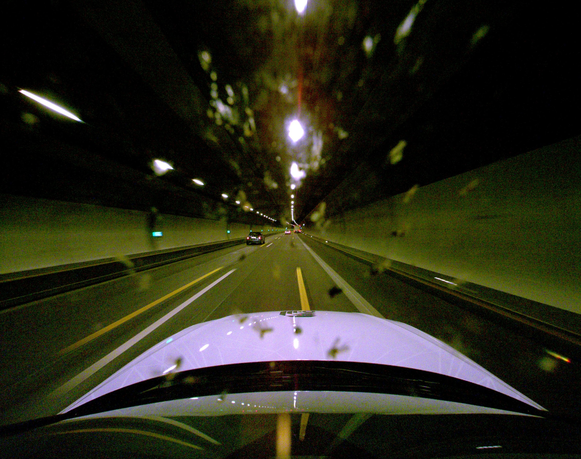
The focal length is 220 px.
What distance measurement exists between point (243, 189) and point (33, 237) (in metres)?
12.9

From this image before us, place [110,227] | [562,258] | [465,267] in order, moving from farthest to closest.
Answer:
[110,227] → [465,267] → [562,258]

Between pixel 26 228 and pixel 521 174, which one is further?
pixel 26 228

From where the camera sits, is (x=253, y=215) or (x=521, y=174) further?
(x=253, y=215)

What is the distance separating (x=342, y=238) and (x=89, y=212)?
58.8 feet

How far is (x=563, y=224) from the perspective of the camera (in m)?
3.99

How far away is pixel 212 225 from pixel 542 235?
2996 cm

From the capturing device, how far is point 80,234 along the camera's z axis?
11139 millimetres

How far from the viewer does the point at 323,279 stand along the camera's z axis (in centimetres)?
657

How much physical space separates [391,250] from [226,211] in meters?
27.2

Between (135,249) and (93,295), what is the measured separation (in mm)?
11345

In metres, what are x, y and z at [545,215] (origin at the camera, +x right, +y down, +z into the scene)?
(4.94, -0.24, 4.29)

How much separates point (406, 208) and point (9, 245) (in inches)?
622

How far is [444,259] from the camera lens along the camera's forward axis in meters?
6.78

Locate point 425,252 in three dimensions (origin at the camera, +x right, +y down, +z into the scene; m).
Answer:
(4.74, 0.85, 7.86)

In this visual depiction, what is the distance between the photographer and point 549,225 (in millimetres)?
4227

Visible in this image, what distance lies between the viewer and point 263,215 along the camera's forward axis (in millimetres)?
51082

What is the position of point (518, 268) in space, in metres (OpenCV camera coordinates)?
(4.78, 0.86, 4.65)

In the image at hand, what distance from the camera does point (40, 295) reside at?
16.7 ft

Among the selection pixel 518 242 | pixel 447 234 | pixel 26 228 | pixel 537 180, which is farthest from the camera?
pixel 26 228

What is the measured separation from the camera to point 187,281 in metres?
6.46

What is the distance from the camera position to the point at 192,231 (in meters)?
23.9

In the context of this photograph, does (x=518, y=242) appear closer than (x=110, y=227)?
Yes
